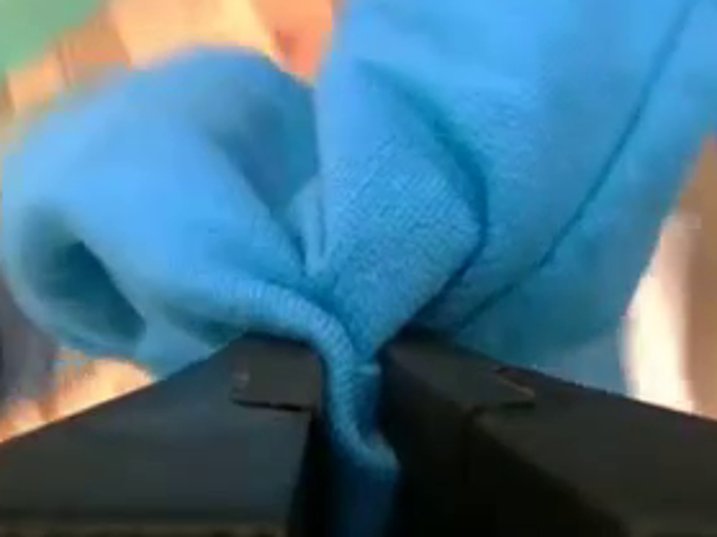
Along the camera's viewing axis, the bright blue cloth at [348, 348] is 3.5 inches out.
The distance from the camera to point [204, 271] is 3.7 inches.
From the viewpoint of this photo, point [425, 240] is 3.8 inches away.
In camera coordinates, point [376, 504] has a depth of 3.3 inches.
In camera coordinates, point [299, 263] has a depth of 3.8 inches.
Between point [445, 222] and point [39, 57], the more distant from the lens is point [39, 57].
